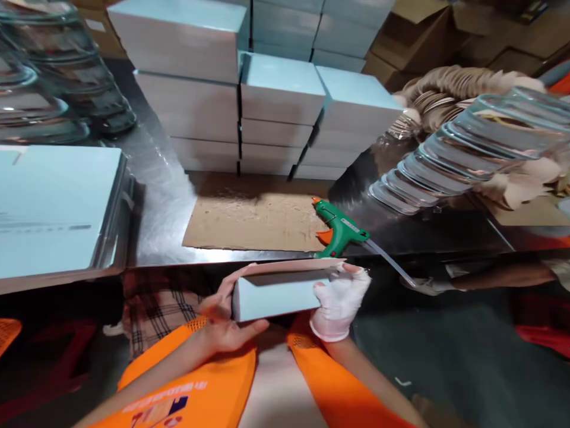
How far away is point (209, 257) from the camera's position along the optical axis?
37.8cm

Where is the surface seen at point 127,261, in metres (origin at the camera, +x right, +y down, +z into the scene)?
(-0.299, 0.119, 0.353)

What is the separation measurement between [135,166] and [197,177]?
0.175 meters

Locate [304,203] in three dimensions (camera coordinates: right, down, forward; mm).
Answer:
(51, -36, 496)

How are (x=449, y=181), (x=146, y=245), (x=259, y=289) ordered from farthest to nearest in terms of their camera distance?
(x=449, y=181) → (x=146, y=245) → (x=259, y=289)

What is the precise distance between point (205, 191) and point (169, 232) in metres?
0.150

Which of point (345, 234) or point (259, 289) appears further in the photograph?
point (345, 234)

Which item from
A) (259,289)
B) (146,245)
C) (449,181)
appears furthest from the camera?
(449,181)

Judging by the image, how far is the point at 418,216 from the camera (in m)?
0.554

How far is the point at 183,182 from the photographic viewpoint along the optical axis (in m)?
0.479

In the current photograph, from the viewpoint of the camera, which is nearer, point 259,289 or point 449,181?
point 259,289

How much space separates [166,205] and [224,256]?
8.39 inches

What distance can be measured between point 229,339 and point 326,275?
173 millimetres

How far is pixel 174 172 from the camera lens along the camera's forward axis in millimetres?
499

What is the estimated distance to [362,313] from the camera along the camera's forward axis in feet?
3.898

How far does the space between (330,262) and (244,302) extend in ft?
0.467

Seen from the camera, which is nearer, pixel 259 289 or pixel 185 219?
pixel 259 289

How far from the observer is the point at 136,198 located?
0.436 m

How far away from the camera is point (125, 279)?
450 mm

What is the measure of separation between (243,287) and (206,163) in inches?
15.67

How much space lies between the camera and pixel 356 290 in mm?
262

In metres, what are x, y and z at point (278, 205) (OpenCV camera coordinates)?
(-0.016, -0.028, 0.480)

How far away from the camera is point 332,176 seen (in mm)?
546
